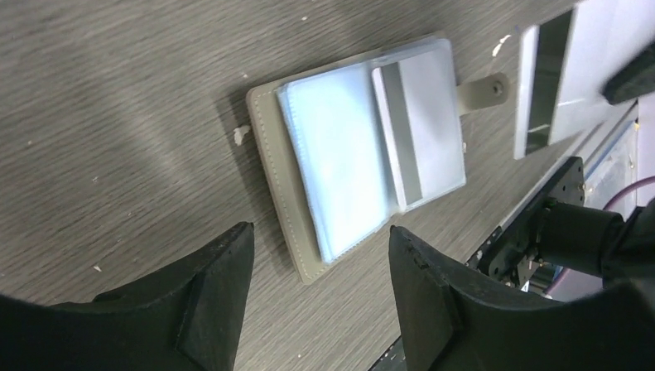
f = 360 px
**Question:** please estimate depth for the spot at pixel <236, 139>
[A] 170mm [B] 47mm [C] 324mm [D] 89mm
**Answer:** [A]

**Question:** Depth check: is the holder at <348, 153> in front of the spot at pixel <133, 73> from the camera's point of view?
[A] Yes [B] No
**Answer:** [B]

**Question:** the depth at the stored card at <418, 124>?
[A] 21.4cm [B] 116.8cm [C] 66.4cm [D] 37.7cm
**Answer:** [A]

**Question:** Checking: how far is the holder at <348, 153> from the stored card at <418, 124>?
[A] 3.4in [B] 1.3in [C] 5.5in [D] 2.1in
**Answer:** [D]

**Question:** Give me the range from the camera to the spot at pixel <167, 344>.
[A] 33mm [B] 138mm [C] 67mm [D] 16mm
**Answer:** [C]

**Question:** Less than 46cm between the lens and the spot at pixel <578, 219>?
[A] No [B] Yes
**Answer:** [B]

